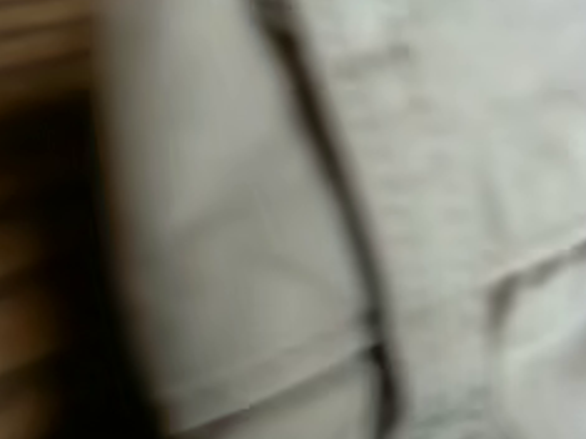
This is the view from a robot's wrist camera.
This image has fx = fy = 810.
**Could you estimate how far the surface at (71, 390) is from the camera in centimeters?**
About 10.5 cm.

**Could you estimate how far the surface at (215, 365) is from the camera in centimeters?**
About 8.3 cm.

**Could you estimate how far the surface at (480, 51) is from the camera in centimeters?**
About 10.4 cm.

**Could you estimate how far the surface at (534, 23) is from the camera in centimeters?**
About 11.1 cm.

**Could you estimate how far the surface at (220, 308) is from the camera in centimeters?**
About 8.3 cm.

